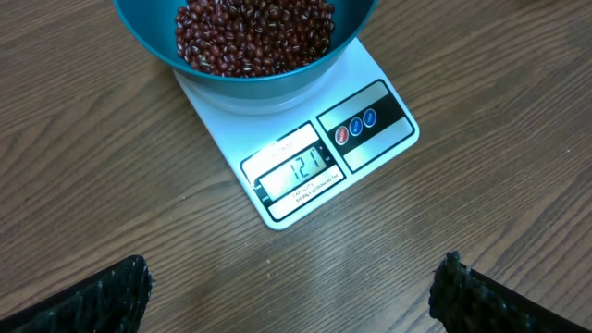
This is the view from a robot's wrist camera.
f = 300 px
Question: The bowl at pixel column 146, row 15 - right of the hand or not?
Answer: No

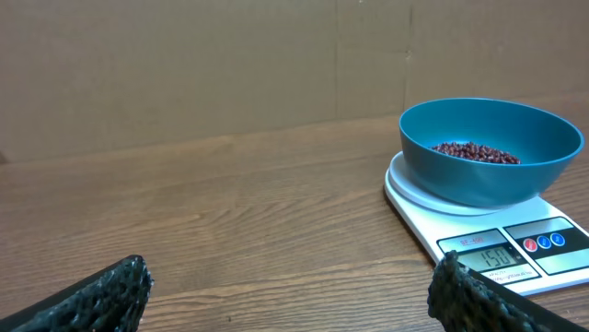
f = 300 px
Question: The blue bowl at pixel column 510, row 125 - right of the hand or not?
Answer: Yes

